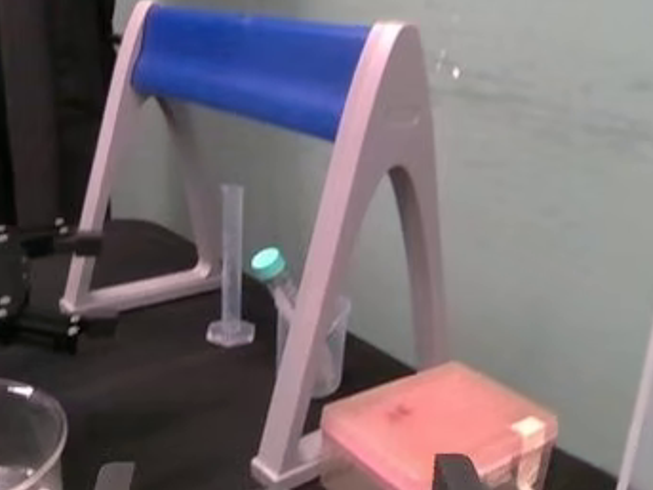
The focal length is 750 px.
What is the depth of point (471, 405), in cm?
44.9
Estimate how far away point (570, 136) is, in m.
0.740
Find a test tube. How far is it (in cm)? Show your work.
Position in the image: (231, 330)
Endpoints: (230, 185), (230, 346)
Size in the image = 346 − 185 = 161 px
Physical size ≈ 13.5 cm
Depth = focal length × physical size ÷ size in the image = 750 × 13.5 ÷ 161 = 62.9 cm
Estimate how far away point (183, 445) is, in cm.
49.6
